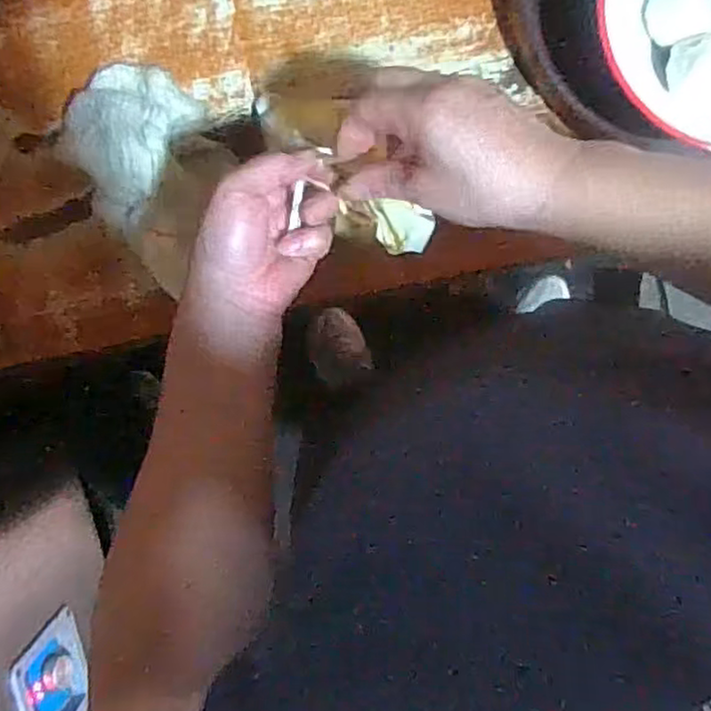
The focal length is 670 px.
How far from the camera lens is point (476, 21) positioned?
536mm

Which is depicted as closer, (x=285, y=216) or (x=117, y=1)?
(x=285, y=216)

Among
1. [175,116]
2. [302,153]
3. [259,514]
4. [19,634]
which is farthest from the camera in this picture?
[19,634]

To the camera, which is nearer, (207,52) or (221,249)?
(221,249)

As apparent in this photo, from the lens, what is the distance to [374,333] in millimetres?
435

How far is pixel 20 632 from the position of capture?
780 mm

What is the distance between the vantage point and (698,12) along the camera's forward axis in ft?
1.501

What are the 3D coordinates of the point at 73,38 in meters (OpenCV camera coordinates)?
(-0.249, -0.279, 0.555)

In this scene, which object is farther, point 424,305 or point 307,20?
point 307,20

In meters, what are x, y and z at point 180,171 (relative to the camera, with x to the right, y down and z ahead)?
(-0.147, -0.154, 0.537)

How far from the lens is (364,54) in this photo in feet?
1.770

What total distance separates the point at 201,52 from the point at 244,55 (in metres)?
0.037

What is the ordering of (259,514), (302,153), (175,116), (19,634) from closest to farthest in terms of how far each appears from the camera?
1. (259,514)
2. (302,153)
3. (175,116)
4. (19,634)

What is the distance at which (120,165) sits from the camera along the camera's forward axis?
1.662 feet

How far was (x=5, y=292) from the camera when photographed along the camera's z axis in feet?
1.931

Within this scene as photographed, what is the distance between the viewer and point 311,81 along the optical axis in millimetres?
528

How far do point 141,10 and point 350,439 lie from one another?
16.20 inches

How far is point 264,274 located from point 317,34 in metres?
0.260

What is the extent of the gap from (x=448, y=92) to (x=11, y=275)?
44.1 cm

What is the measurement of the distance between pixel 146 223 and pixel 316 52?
7.91 inches

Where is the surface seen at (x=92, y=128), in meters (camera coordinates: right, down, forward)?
(-0.212, -0.183, 0.512)

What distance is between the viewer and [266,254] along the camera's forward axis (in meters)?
0.403

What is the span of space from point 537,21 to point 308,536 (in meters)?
0.405
